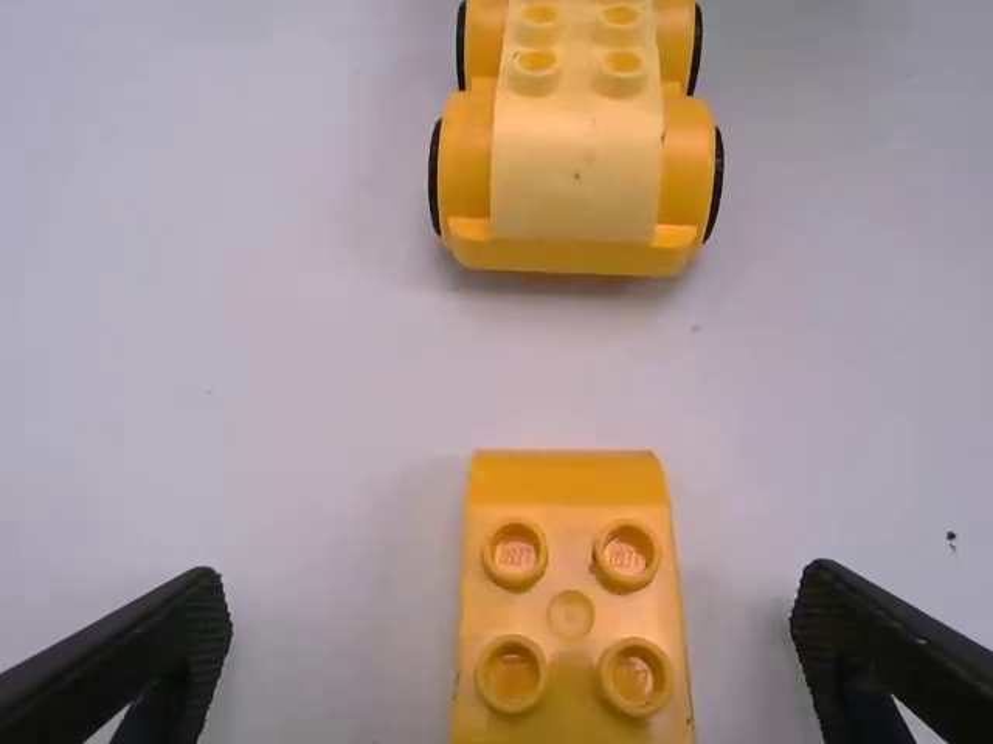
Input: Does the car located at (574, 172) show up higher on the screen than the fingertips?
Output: yes
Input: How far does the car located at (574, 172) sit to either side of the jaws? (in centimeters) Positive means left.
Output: -1.2
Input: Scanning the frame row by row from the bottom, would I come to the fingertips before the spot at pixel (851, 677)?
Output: no
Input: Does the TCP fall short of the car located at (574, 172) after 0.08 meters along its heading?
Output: no
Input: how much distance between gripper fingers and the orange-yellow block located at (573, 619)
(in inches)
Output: 0.5
